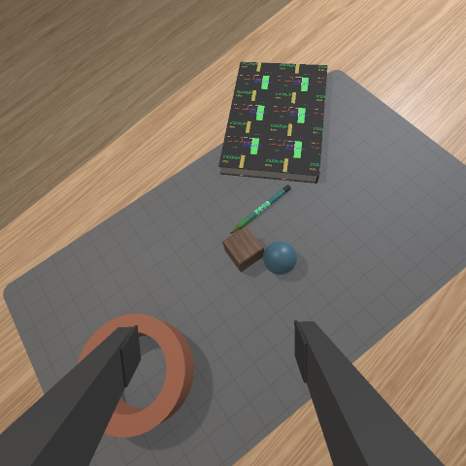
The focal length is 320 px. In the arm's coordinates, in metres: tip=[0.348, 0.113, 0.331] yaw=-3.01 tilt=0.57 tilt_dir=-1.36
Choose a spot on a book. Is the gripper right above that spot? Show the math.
Book: at (276, 122)
Going straight down, the gripper lands at: (243, 354)
Offset right in the picture ~ 0.061 m
Offset up in the picture ~ 0.305 m
Picture right, in the arm's axes = (cos(yaw), sin(yaw)) = (cos(-3.01), sin(-3.01)) = (-0.991, -0.131)
Picture up, in the arm's axes = (-sin(yaw), cos(yaw)) = (0.131, -0.991)
Move = offset right * picture right + offset up * picture up = 0.061 * (-0.991, -0.131) + 0.305 * (0.131, -0.991) = (-0.020, -0.310) m
Goal = tip + move = (0.348, 0.113) + (-0.020, -0.310) = (0.328, -0.197) m
Distance to move = sqrt((-0.020)**2 + (-0.310)**2) = 0.311 m
Lined up (within 0.02 m)? 0.311 >= 0.02, so no
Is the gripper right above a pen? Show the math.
Pen: at (262, 208)
Going straight down, the gripper lands at: (243, 354)
Offset right in the picture ~ 0.033 m
Offset up in the picture ~ 0.177 m
Picture right, in the arm's axes = (cos(yaw), sin(yaw)) = (cos(-3.01), sin(-3.01)) = (-0.991, -0.131)
Picture up, in the arm's axes = (-sin(yaw), cos(yaw)) = (0.131, -0.991)
Move = offset right * picture right + offset up * picture up = 0.033 * (-0.991, -0.131) + 0.177 * (0.131, -0.991) = (-0.010, -0.180) m
Goal = tip + move = (0.348, 0.113) + (-0.010, -0.180) = (0.338, -0.067) m
Distance to move = sqrt((-0.010)**2 + (-0.180)**2) = 0.180 m
Lined up (within 0.02 m)? 0.180 >= 0.02, so no
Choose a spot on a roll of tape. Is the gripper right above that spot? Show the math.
Roll of tape: at (174, 380)
Going straight down, the gripper lands at: (243, 354)
Offset right in the picture ~ -0.067 m
Offset up in the picture ~ -0.023 m
Picture right, in the arm's axes = (cos(yaw), sin(yaw)) = (cos(-3.01), sin(-3.01)) = (-0.991, -0.131)
Picture up, in the arm's axes = (-sin(yaw), cos(yaw)) = (0.131, -0.991)
Move = offset right * picture right + offset up * picture up = -0.067 * (-0.991, -0.131) + (-0.023) * (0.131, -0.991) = (0.063, 0.032) m
Goal = tip + move = (0.348, 0.113) + (0.063, 0.032) = (0.411, 0.145) m
Distance to move = sqrt(0.063**2 + 0.032**2) = 0.071 m
Lined up (within 0.02 m)? 0.071 >= 0.02, so no
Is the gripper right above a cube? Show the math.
Cube: at (244, 249)
Going straight down, the gripper lands at: (243, 354)
Offset right in the picture ~ 0.007 m
Offset up in the picture ~ 0.112 m
Picture right, in the arm's axes = (cos(yaw), sin(yaw)) = (cos(-3.01), sin(-3.01)) = (-0.991, -0.131)
Picture up, in the arm's axes = (-sin(yaw), cos(yaw)) = (0.131, -0.991)
Move = offset right * picture right + offset up * picture up = 0.007 * (-0.991, -0.131) + 0.112 * (0.131, -0.991) = (0.008, -0.112) m
Goal = tip + move = (0.348, 0.113) + (0.008, -0.112) = (0.356, 0.001) m
Distance to move = sqrt(0.008**2 + (-0.112)**2) = 0.112 m
Lined up (within 0.02 m)? 0.112 >= 0.02, so no
